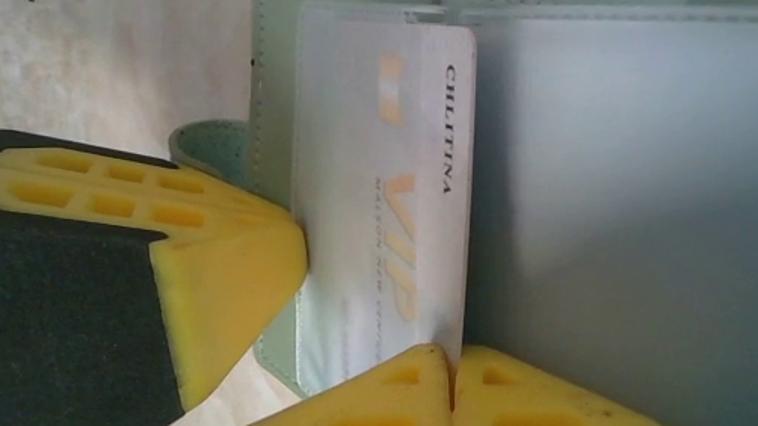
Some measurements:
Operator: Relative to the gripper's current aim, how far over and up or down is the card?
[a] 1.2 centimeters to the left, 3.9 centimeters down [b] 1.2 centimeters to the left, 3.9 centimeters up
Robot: [b] 1.2 centimeters to the left, 3.9 centimeters up
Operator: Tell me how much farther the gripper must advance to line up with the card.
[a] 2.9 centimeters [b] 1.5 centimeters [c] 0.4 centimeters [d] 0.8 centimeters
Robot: [a] 2.9 centimeters
